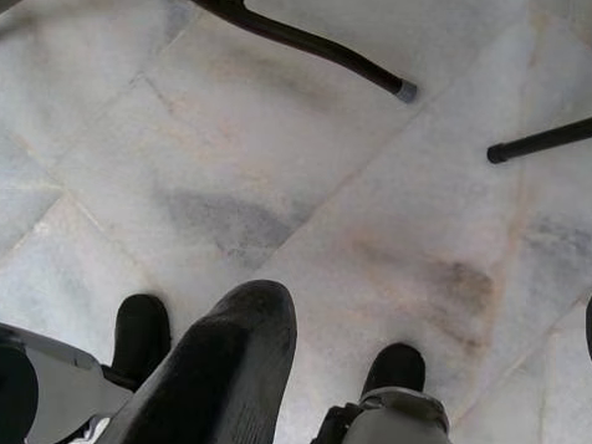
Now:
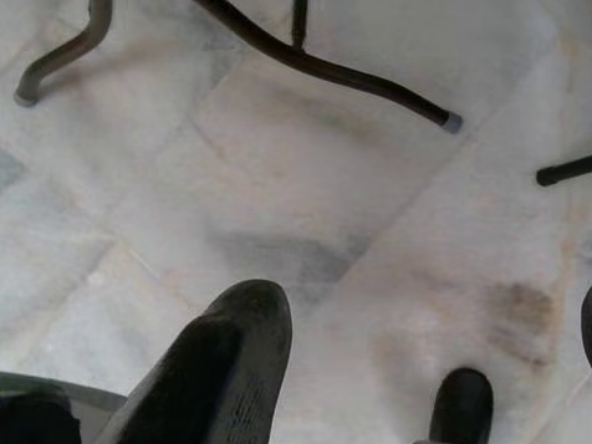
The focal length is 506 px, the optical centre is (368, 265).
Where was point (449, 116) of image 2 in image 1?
[402, 85]
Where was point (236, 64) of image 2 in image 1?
[194, 18]
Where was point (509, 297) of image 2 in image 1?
[449, 276]
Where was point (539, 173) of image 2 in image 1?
[490, 149]
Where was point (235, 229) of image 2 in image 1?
[181, 188]
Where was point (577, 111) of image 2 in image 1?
[539, 87]
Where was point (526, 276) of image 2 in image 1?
[469, 255]
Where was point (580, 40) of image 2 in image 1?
[550, 11]
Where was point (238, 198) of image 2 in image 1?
[186, 156]
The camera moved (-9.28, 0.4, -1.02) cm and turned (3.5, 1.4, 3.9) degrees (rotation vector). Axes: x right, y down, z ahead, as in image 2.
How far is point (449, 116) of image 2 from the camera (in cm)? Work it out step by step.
In image 1: (402, 85)
Lens distortion: small
Corrected for the turn = (402, 85) rotated by (-3.5, -1.4, -3.9) degrees = (378, 118)
Shift in x = 378 - 449 = -71 px
Pixels from centre = 378 - 368 = 10 px
Depth = (focal length * move right - pixels from centre * move ahead) / shift = (506 * (-9.28) - 10 * (-1.02)) / (-71) = (-4695.68 - (-10.2)) / (-71) = -4685.48 / (-71) = 66.0 cm
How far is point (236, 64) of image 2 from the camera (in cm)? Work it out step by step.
In image 1: (194, 18)
Lens distortion: small
Corrected for the turn = (194, 18) rotated by (-3.5, -1.4, -3.9) degrees = (170, 66)
Shift in x = 170 - 236 = -66 px
Pixels from centre = 170 - 368 = -198 px
Depth = (focal length * move right - pixels from centre * move ahead) / shift = (506 * (-9.28) - (-198) * (-1.02)) / (-66) = (-4695.68 - 201.96) / (-66) = -4897.64 / (-66) = 74.2 cm
